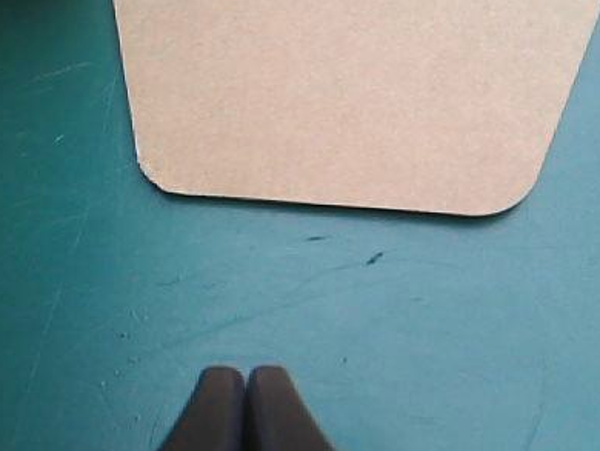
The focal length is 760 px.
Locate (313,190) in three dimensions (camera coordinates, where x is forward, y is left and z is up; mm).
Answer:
(225, -4, 10)

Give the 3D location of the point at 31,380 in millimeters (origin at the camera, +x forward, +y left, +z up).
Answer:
(213, 77, -45)

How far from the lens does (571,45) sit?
0.240m

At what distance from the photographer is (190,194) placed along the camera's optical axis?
226mm

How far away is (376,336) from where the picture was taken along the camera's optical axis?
0.213 meters

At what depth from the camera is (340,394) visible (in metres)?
0.208

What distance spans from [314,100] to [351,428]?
0.319 feet

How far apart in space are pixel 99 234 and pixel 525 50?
14.1 cm

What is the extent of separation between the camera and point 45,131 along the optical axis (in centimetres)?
23.8

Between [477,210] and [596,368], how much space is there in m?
0.052

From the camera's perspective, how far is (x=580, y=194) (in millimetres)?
225

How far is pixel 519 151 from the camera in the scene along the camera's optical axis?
0.228m

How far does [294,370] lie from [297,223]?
1.68 inches

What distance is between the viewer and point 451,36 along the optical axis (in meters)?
0.240

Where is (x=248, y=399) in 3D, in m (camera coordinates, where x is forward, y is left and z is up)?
(0.104, 0.007, -0.024)

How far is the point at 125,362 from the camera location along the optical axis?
8.41 inches

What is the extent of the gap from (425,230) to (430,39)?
62 millimetres

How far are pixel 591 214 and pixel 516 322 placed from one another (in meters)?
0.039
